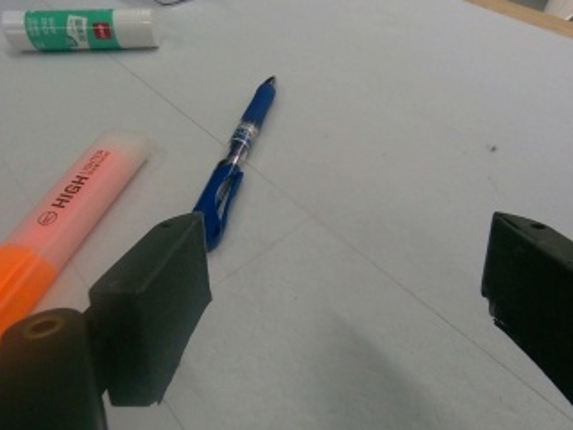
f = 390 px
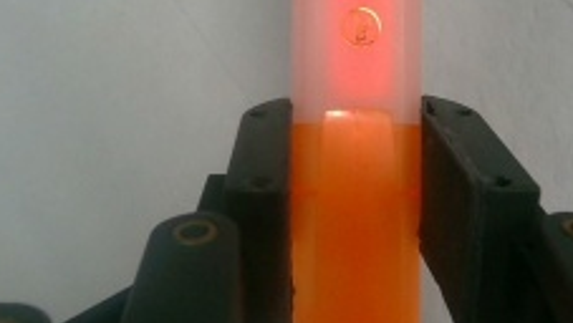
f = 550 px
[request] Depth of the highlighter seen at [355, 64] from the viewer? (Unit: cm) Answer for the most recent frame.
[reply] Its depth is about 8.1 cm.
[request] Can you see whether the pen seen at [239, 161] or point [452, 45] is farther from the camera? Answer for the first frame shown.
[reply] I think point [452, 45].
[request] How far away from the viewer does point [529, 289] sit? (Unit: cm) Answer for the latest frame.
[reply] It's roughly 7.2 cm from the lens.
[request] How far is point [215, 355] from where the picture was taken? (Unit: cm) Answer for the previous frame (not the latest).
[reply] The camera is 13.9 cm from point [215, 355].
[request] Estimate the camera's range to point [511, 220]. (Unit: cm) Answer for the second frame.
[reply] Roughly 7.1 cm from the viewpoint.
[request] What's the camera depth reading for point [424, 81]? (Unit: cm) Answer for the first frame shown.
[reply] 26.2 cm or so.
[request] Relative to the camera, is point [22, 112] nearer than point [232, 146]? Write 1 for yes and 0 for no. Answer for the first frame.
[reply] 0
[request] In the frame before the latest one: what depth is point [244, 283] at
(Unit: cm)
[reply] 15.8 cm or so.
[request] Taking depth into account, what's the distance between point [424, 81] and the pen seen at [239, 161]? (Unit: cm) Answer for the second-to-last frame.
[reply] Roughly 15.0 cm in a straight line.
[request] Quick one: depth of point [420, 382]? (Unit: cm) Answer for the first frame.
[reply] I'd estimate 13.2 cm.
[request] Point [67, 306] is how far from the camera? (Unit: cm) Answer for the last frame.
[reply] 16.6 cm, roughly.
